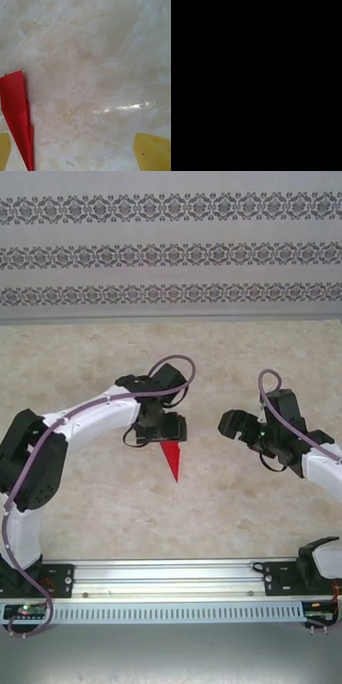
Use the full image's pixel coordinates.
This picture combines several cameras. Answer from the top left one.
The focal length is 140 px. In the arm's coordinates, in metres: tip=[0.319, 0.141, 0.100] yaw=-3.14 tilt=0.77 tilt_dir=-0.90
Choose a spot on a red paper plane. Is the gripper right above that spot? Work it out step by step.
Red paper plane: at (15, 107)
Going straight down, the gripper lands at: (110, 124)
Error right in the image ≈ -0.165 m
Error up in the image ≈ 0.019 m
Image right, in the arm's axes = (cos(yaw), sin(yaw)) = (cos(-3.14), sin(-3.14)) = (-1.000, -0.002)
Image up, in the arm's axes = (-sin(yaw), cos(yaw)) = (0.002, -1.000)
Move = error right · image right + error up · image up = -0.165 · (-1.000, -0.002) + 0.019 · (0.002, -1.000) = (0.165, -0.019) m
Target = tip + move = (0.319, 0.141) + (0.165, -0.019) = (0.484, 0.122) m
Length of the move = √(0.165² + (-0.019)²) = 0.166 m
Lined up (within 0.02 m)? 0.166 ≥ 0.02, so no
